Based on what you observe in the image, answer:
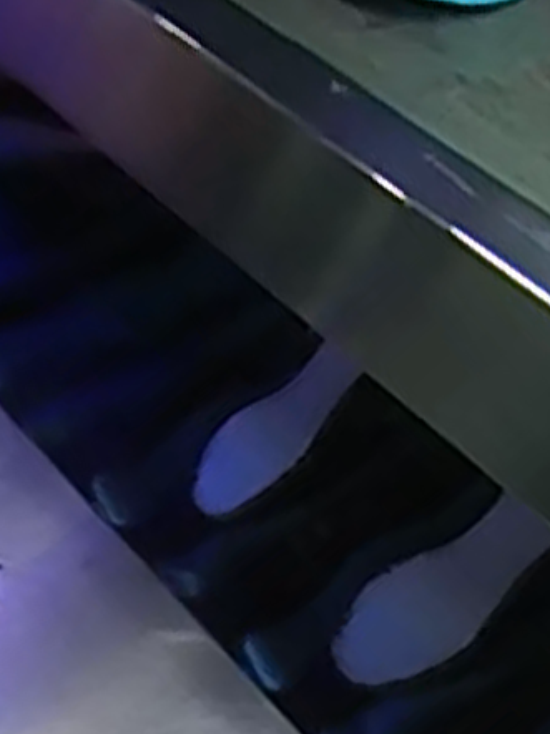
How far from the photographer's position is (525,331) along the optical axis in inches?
37.39

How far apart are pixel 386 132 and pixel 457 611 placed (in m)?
0.467

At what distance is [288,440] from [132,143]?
305 mm

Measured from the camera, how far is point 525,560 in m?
0.874

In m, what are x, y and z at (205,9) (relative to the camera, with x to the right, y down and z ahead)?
(-0.034, -0.168, 0.577)

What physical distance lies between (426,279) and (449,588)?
251mm

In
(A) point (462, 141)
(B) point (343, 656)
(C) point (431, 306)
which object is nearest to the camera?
(A) point (462, 141)

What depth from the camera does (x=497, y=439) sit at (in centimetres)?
96.8

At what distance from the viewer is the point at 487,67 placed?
22.18 inches

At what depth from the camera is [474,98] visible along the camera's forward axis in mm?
541

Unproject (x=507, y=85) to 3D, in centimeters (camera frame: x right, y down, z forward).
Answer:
(10.3, -12.5, 55.3)

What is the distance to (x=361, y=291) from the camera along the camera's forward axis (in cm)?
97.9

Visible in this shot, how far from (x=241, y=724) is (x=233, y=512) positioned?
217mm

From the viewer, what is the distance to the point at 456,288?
3.137ft

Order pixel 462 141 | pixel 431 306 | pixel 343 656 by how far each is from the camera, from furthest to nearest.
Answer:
pixel 431 306 > pixel 343 656 > pixel 462 141

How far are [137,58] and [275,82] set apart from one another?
0.520 m

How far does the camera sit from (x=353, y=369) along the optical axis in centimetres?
98.1

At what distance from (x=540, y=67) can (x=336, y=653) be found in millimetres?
472

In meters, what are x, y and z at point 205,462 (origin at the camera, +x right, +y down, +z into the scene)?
(-0.059, 0.081, 0.976)

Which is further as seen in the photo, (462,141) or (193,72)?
(193,72)

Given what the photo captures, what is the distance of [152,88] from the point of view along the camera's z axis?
1.026 metres

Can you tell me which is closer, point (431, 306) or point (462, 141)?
point (462, 141)

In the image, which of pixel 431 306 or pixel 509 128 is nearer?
pixel 509 128
